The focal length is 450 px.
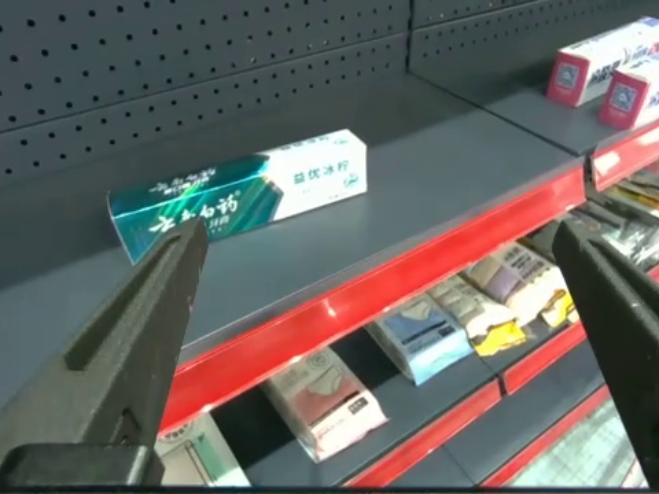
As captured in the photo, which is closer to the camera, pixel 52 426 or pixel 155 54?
pixel 52 426

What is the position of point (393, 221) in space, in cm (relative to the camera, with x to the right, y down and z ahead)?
(5.8, -2.2, 40.1)

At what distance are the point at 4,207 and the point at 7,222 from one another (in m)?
0.032

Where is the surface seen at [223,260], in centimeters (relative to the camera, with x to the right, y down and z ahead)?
(-8.9, 1.1, 38.5)

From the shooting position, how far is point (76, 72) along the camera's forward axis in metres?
0.488

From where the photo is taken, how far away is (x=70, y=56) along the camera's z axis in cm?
47.9

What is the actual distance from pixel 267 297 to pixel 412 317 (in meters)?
0.501

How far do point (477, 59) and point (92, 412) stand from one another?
29.52 inches

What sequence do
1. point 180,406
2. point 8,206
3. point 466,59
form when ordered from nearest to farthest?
point 180,406
point 8,206
point 466,59

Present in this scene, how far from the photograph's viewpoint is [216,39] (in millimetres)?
533

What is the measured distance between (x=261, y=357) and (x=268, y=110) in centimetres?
36.9

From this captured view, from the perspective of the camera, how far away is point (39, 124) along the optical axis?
49.6 cm

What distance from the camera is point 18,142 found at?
1.617ft

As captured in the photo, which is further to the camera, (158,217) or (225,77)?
(225,77)

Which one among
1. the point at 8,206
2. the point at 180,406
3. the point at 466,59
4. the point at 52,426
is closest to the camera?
the point at 52,426

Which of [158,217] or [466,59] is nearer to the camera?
[158,217]

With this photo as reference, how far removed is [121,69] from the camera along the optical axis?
0.504m

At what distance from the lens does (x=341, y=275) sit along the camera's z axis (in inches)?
14.10

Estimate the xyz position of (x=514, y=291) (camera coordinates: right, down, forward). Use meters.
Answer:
(0.342, 0.083, 0.816)

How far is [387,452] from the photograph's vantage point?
684mm

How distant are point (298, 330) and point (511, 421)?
0.952 metres

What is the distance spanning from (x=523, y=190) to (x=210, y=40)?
38.7cm

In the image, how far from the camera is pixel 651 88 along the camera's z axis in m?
0.463
